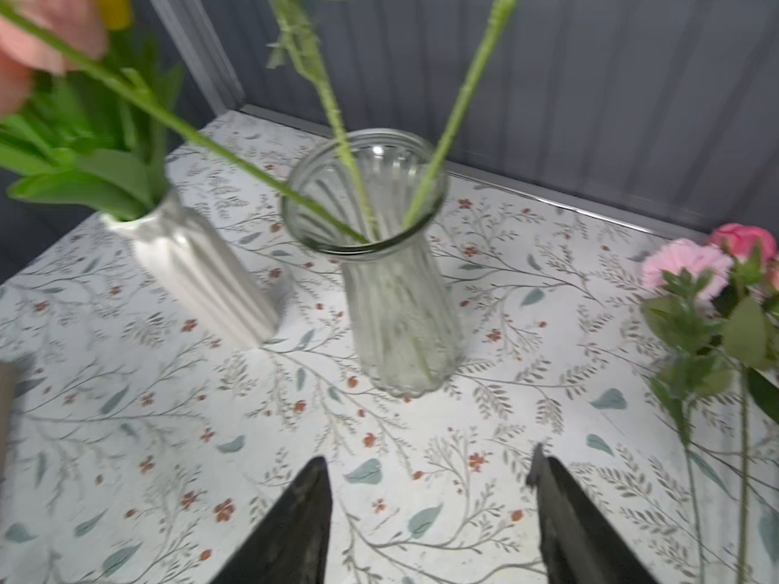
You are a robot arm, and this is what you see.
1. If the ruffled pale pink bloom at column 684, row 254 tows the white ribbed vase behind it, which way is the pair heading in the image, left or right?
Right.
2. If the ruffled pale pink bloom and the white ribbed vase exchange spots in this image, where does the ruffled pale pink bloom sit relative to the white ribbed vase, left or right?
Left.
